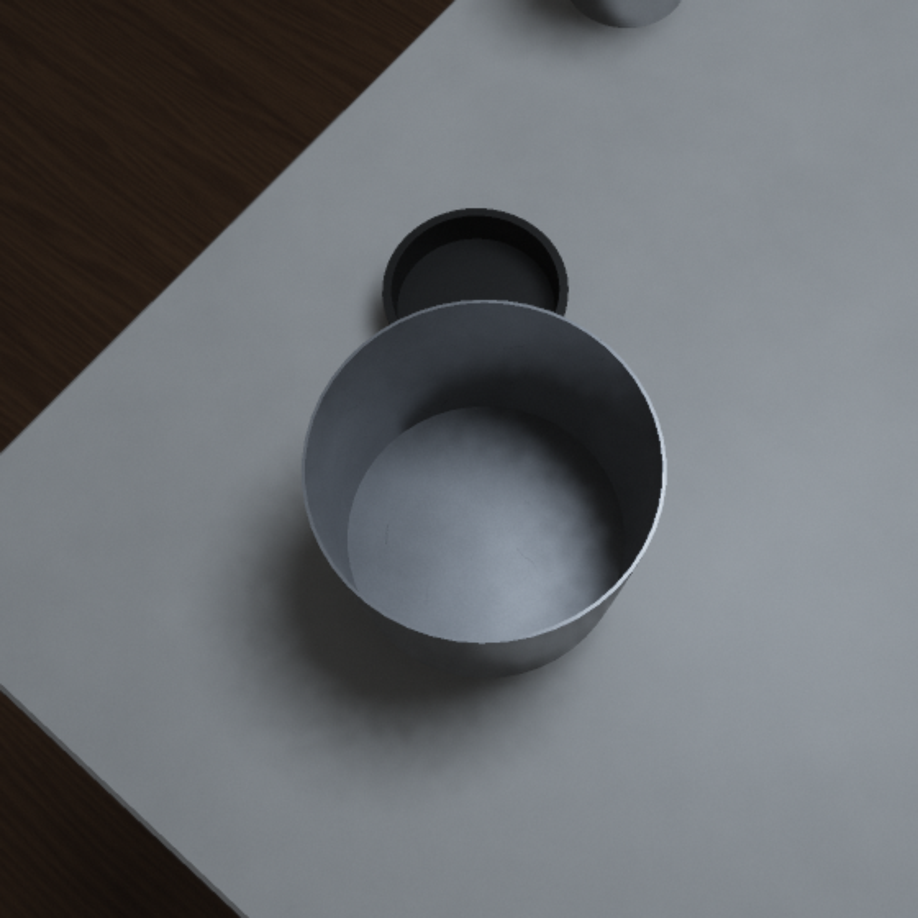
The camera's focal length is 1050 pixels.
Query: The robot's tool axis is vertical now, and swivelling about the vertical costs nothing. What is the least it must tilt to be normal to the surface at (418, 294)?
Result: approx. 0 deg
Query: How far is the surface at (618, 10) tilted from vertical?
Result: approx. 5 deg
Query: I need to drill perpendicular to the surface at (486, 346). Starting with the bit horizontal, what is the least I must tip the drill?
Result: approx. 2 deg
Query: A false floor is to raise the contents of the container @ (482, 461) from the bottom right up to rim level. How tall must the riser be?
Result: approx. 76mm
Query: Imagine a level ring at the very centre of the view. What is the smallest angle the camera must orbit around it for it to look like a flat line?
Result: approx. 70 deg
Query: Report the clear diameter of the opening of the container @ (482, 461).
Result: approx. 106mm
